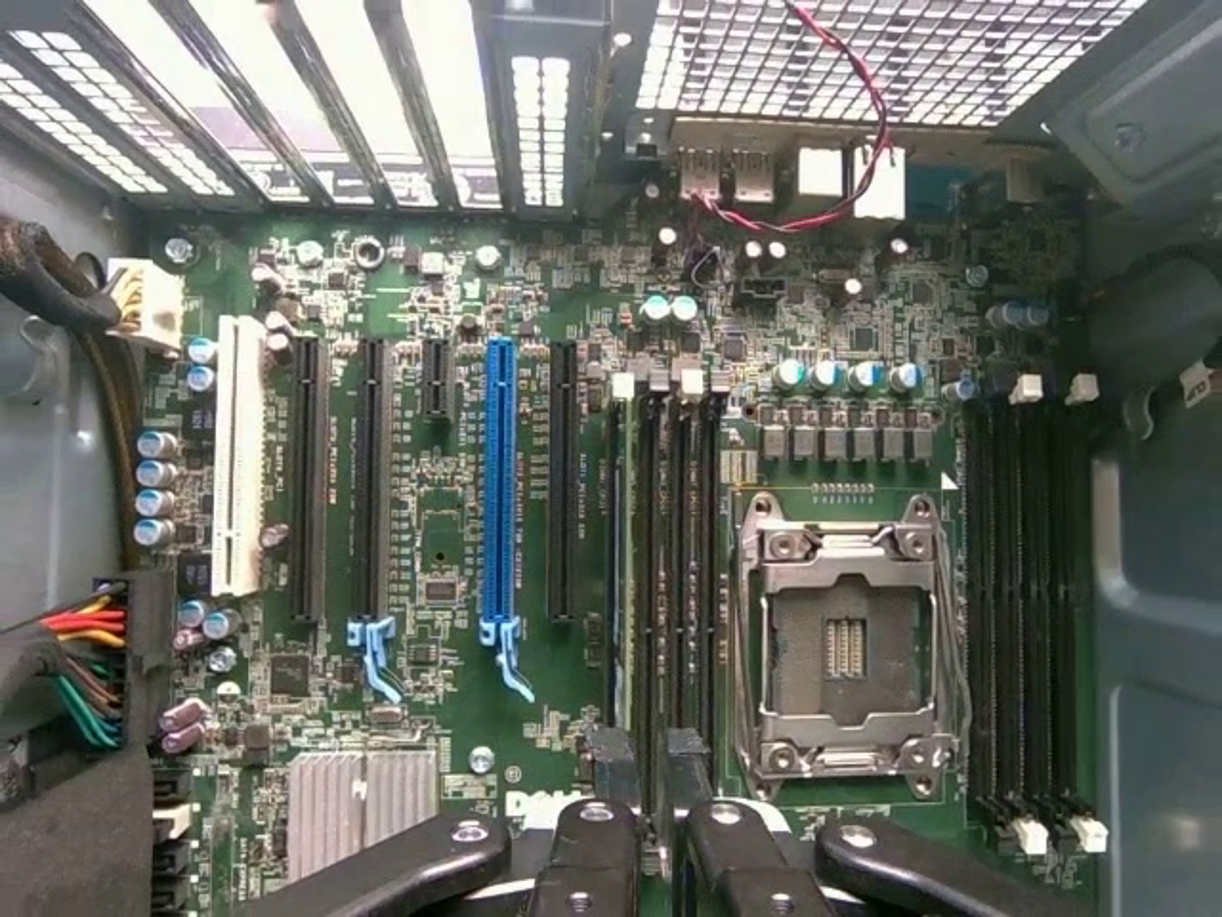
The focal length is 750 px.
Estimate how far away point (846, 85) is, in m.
0.208
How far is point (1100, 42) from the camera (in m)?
0.187
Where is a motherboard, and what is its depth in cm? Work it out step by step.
Location: (503, 488)
Edges: (148, 561), (1072, 540)
Size in the image = √((1072 − 148)² + (561 − 540)²) = 924 px
Real size ≈ 31.6 cm
Distance = focal length × real size ÷ size in the image = 750 × 31.6 ÷ 924 = 25.6 cm
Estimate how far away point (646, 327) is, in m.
0.259
